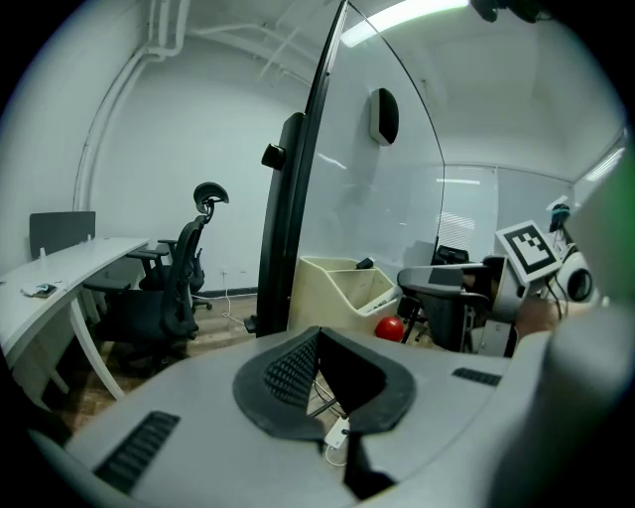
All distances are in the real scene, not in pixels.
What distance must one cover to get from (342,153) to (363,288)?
0.662 feet

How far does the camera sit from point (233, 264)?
1817mm

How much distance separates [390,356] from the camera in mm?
62

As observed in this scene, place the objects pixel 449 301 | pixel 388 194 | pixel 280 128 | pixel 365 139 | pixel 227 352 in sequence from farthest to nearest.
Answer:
pixel 280 128 → pixel 388 194 → pixel 365 139 → pixel 449 301 → pixel 227 352

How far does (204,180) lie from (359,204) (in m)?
1.844

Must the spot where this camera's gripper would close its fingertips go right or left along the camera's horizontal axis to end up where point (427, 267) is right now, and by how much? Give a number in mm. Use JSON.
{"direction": "right", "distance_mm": 120}

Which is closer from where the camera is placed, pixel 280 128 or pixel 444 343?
pixel 444 343

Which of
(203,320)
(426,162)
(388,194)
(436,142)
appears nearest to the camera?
(388,194)

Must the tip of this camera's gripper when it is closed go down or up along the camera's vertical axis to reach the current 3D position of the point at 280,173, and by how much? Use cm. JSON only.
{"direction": "up", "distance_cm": 13.8}

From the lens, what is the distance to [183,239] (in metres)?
0.533

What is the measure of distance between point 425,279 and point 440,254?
5.180 feet

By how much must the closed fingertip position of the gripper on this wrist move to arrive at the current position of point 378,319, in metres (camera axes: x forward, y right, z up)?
(0.034, 0.057, -0.017)

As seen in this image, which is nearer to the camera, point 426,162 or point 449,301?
point 449,301

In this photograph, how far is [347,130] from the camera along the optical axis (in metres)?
0.190

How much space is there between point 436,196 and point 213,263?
2.210 meters

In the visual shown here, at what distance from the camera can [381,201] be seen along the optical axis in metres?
0.288

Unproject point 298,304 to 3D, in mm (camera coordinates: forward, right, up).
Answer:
(183, -24, -64)

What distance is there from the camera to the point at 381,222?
0.305m

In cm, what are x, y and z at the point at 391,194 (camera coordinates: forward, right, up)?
(31.2, 17.2, 13.6)

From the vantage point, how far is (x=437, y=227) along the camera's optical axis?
0.846 m

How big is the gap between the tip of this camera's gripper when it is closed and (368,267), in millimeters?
142

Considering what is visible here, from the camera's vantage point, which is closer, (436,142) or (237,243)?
(436,142)

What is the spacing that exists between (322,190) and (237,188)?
1.845 metres

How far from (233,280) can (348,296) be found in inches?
80.93

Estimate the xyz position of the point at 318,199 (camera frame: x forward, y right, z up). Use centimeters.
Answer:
(18.9, 0.3, 7.1)

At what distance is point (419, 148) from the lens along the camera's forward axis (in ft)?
1.324

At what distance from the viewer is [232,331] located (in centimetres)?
122.3
